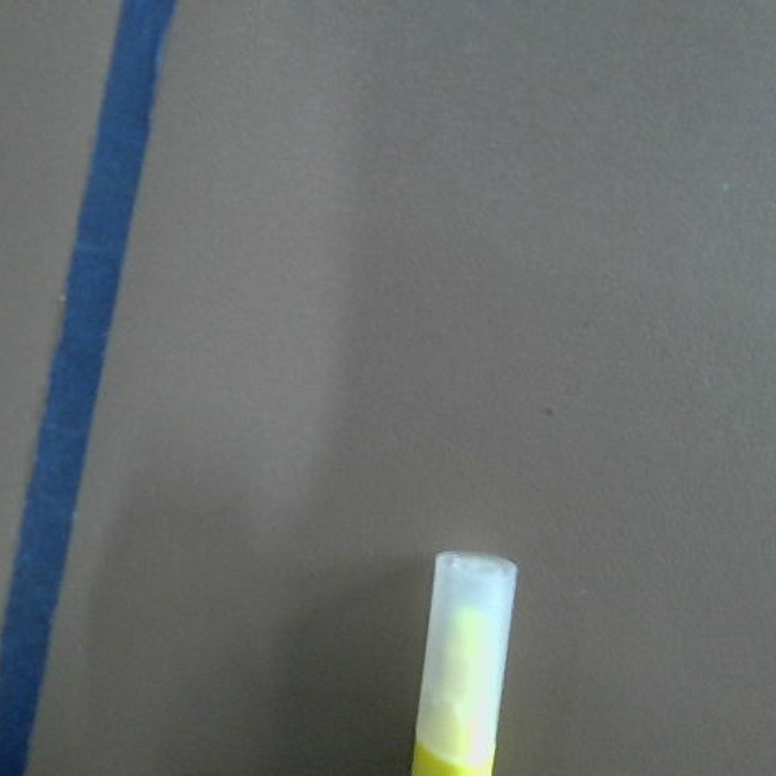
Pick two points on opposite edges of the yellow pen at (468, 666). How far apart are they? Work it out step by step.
Physical size ≈ 1.6 cm
Edge pixels: (423, 661), (504, 671)
Apparent size = sqrt((504 - 423)^2 + (671 - 661)^2) = 82 px
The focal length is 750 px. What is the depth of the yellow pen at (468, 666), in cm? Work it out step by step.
Distance = focal length * physical size / apparent size = 750 * 1.6 / 82 = 14.6 cm
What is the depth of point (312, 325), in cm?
14.8
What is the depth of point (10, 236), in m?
0.146
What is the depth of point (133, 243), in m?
0.147
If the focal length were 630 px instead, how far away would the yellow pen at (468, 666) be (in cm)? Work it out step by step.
Distance = focal length * physical size / apparent size = 630 * 1.6 / 82 = 12.3 cm
